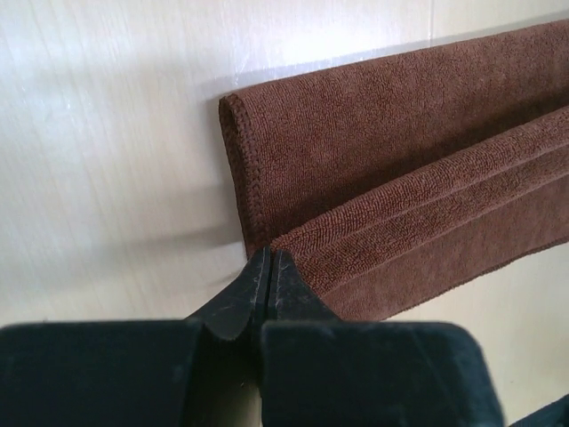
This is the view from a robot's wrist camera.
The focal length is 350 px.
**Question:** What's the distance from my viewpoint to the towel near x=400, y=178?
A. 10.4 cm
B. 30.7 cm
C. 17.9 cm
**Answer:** C

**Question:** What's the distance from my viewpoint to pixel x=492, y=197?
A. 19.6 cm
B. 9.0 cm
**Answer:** A

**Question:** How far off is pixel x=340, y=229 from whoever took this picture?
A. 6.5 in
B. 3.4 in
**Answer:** A

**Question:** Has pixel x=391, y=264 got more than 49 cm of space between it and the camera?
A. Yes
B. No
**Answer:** B

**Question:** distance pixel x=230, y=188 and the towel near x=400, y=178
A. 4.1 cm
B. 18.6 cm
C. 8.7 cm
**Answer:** C

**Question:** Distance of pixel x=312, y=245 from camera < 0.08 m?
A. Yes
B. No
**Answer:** B

